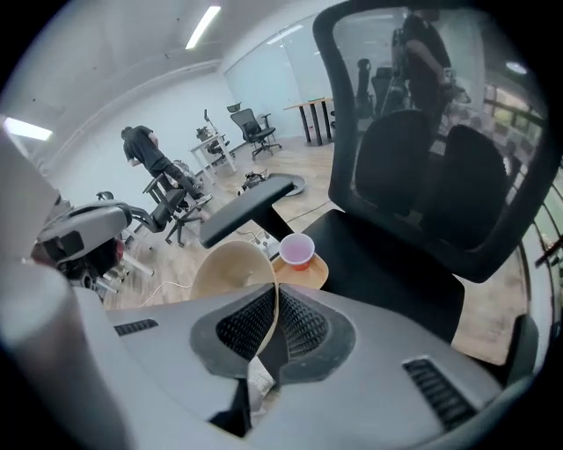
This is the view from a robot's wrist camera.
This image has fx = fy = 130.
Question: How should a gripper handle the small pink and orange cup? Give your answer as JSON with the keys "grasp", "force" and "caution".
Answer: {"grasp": "close the jaws around the sides or on the rim", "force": "gentle", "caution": "keep it upright in case there is something in it"}

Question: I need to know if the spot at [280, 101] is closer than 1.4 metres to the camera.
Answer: no

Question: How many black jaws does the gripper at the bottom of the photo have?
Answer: Two jaws

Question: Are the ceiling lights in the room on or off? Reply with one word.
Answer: On

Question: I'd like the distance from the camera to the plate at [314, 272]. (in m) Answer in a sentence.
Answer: That's 0.31 metres.

